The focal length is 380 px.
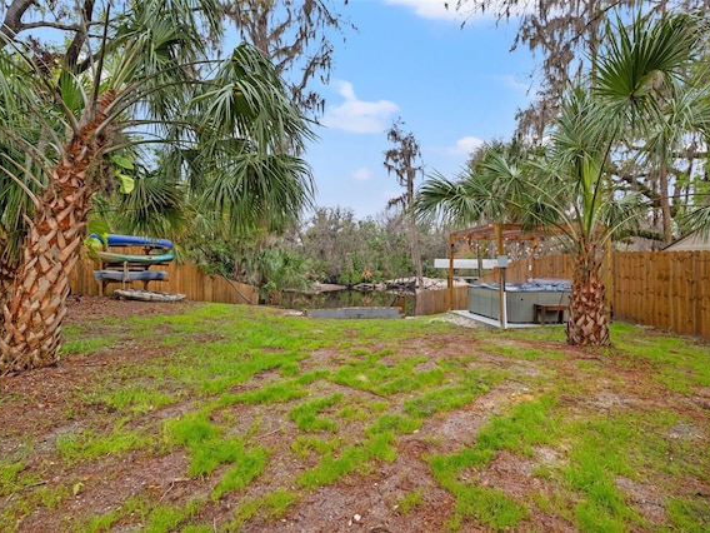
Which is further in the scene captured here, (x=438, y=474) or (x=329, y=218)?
(x=329, y=218)

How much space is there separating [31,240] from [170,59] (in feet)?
8.21

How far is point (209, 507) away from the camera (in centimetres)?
185

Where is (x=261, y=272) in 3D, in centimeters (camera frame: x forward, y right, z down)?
(1322, -324, 20)

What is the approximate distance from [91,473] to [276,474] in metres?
1.00

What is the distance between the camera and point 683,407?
9.64 ft

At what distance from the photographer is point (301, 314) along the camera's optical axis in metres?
9.73

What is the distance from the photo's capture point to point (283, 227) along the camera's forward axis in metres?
4.33

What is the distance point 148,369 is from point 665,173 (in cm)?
1112

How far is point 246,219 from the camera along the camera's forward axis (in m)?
4.24

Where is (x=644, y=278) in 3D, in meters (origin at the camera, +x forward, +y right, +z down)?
(6.79, 5.31, 0.22)

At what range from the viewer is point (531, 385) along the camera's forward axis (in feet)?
11.1

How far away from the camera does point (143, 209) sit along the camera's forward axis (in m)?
5.53

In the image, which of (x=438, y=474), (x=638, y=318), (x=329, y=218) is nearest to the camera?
(x=438, y=474)

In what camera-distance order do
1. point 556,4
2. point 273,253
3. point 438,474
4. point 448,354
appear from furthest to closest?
1. point 273,253
2. point 556,4
3. point 448,354
4. point 438,474

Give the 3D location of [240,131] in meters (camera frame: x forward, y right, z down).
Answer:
(3.97, -1.19, -1.40)

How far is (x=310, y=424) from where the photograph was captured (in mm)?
2629

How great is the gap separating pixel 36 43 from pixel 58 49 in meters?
1.56

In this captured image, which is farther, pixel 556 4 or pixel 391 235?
pixel 391 235

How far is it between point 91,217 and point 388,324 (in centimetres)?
557

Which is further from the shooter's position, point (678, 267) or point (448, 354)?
point (678, 267)

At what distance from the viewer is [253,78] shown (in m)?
3.70

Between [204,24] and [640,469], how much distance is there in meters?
5.85
